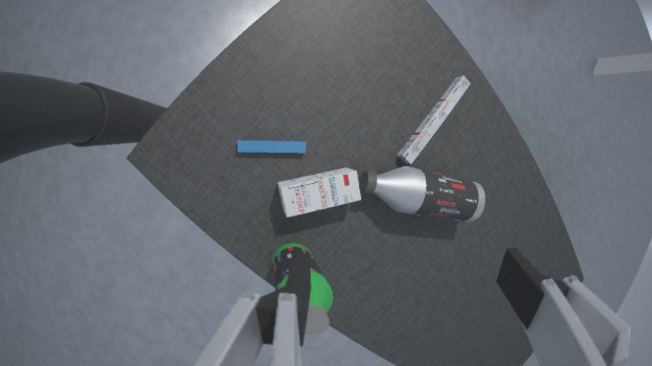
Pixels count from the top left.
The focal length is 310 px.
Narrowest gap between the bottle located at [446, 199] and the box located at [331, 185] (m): 0.006
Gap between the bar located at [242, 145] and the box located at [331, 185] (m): 0.033
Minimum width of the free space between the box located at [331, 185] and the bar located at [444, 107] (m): 0.083
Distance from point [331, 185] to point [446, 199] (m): 0.166
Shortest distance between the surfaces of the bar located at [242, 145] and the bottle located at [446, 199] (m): 0.083
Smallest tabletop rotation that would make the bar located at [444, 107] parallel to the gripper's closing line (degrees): 49
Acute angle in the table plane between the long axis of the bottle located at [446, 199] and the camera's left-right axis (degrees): 12
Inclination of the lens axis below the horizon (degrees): 74
